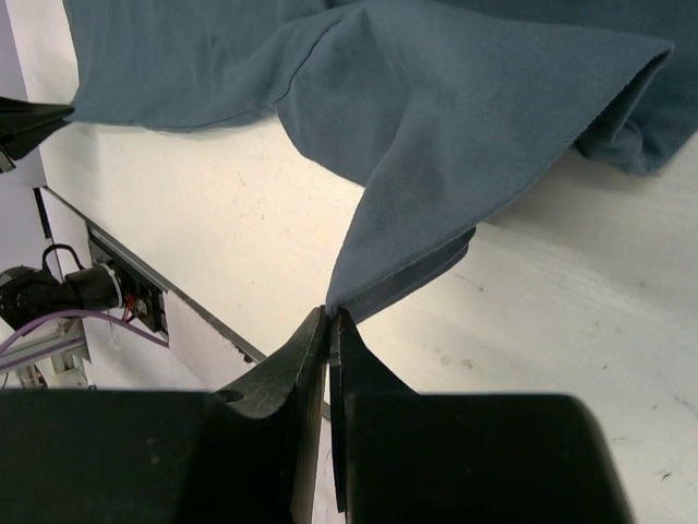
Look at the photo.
| lens-to-point at (602,81) distance | 14.7 cm |
| foreground pick, the point at (657,252) vs the point at (555,294) | the point at (657,252) |
| the point at (199,257) z-depth | 43.0 cm |
